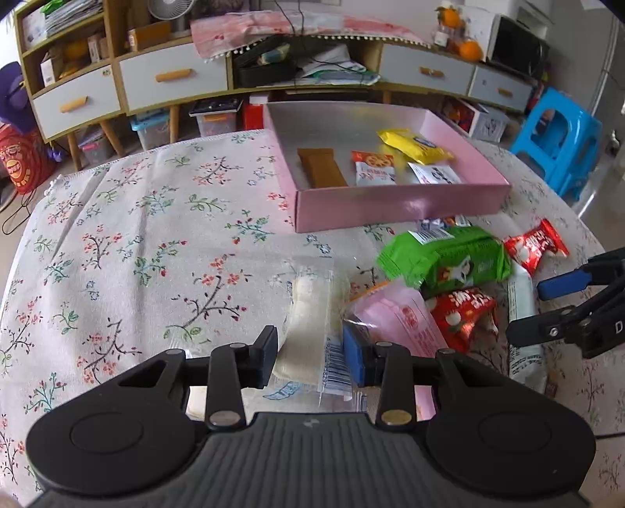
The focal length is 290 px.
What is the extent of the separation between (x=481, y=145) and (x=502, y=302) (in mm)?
352

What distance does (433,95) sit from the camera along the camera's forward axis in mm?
1267

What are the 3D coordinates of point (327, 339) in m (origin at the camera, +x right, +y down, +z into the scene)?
(0.008, 0.036, 0.138)

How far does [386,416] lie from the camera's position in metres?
0.060

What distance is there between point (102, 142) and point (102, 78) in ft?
0.933

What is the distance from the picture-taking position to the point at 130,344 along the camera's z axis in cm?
17.3

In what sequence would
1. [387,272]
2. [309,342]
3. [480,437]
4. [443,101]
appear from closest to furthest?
1. [480,437]
2. [309,342]
3. [387,272]
4. [443,101]

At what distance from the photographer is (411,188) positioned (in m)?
0.236

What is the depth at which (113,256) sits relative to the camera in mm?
219

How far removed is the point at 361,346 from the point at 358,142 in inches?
12.72

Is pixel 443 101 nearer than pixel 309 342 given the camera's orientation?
No

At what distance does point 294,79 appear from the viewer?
869 mm

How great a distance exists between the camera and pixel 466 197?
10.33 inches

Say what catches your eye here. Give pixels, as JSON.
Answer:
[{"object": "clear-wrapped white snack", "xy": [313, 313]}]

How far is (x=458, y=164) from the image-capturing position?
34.4cm

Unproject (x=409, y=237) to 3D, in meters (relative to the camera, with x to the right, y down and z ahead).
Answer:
(0.073, -0.021, 0.205)

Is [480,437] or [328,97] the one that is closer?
[480,437]

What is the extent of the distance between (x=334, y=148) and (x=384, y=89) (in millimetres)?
862
